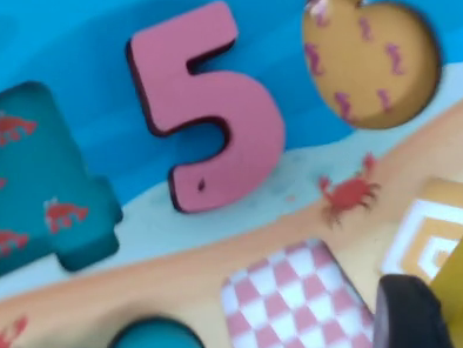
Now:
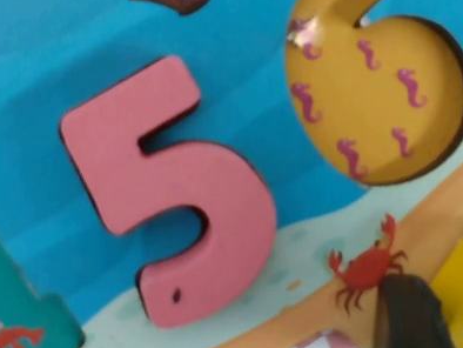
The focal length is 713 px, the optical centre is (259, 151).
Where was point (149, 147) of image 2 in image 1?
[195, 70]
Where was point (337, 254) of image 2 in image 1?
[327, 178]
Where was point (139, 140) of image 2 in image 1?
[188, 62]
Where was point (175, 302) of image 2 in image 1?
[200, 191]
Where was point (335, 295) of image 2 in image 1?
[322, 211]
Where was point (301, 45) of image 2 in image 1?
[314, 15]
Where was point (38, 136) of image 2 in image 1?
[109, 52]
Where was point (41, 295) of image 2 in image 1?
[93, 176]
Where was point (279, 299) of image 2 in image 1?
[277, 208]
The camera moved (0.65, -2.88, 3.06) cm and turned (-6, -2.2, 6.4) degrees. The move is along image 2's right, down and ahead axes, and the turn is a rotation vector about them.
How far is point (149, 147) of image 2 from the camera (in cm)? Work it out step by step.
Same point in image 1: (195, 70)
Lens distortion: small
Without the rotation = (195, 70) rotated by (6, 2.2, -6.4) degrees = (209, 0)
Parallax in y = 0 - 147 = -147 px
Pixels from centre = 0 - 151 = -151 px
Depth = (focal length * move down - pixels from centre * move ahead) / parallax = (713 * (-2.88) - (-151) * 3.06) / (-147) = (-2053.44 - (-462.06)) / (-147) = -1591.38 / (-147) = 10.8 cm
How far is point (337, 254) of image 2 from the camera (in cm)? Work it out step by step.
Same point in image 1: (327, 178)
Lens distortion: small
Without the rotation = (327, 178) rotated by (6, 2.2, -6.4) degrees = (353, 94)
Parallax in y = 94 - 254 = -160 px
Pixels from centre = 94 - 151 = -57 px
Depth = (focal length * move down - pixels from centre * move ahead) / parallax = (713 * (-2.88) - (-57) * 3.06) / (-160) = (-2053.44 - (-174.42)) / (-160) = -1879.02 / (-160) = 11.7 cm
